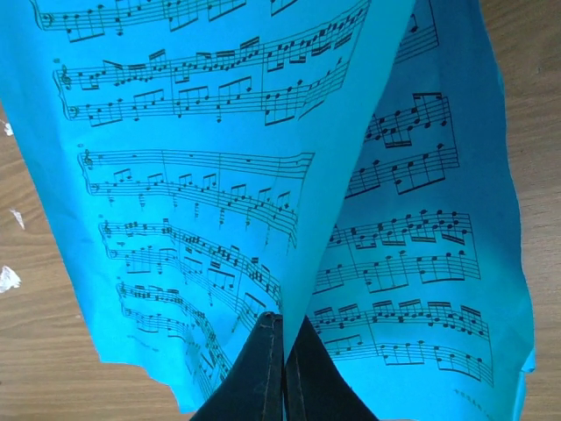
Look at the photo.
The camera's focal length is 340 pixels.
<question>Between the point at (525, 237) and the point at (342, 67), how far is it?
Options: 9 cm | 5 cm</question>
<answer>9 cm</answer>
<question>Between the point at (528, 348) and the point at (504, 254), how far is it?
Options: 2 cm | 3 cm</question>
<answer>3 cm</answer>
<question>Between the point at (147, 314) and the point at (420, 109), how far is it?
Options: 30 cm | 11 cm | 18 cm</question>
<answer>18 cm</answer>
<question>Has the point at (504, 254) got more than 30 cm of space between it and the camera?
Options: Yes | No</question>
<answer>No</answer>
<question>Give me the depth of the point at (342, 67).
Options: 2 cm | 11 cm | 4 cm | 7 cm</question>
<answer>11 cm</answer>
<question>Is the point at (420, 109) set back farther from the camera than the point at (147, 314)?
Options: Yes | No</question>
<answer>No</answer>
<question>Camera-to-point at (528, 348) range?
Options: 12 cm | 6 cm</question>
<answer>12 cm</answer>
